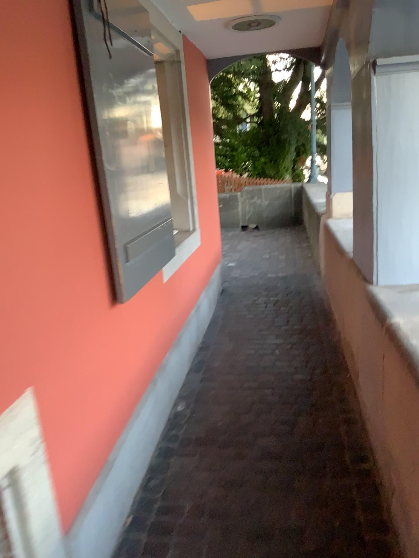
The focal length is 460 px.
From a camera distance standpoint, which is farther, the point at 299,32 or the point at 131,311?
the point at 299,32

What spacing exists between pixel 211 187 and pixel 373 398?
3.16 m

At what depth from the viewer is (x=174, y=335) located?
2889 mm

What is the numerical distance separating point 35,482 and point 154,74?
1967mm

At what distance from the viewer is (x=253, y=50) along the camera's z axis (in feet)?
12.5

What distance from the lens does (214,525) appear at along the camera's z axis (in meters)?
1.73

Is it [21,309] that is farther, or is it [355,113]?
[355,113]

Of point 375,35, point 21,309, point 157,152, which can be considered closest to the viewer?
point 21,309

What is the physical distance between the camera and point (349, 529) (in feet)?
5.49

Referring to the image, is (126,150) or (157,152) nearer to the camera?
(126,150)

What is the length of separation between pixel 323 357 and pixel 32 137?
7.67ft

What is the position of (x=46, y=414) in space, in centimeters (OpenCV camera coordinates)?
(-46, 40, 130)

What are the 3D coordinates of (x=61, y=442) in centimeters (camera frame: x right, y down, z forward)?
(-44, 51, 139)

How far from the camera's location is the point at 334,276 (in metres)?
2.76

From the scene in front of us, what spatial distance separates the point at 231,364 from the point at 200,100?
6.67ft

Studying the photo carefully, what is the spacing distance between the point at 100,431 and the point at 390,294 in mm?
1225

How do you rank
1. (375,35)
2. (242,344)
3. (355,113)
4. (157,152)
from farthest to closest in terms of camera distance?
1. (242,344)
2. (157,152)
3. (355,113)
4. (375,35)

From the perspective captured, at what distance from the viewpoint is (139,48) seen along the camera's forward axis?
2182mm

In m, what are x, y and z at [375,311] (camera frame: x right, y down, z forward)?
(0.62, 0.14, 1.73)

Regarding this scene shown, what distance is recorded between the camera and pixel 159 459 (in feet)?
6.97

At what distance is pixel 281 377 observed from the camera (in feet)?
9.27

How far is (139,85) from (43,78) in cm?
85

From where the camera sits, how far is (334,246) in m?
2.92
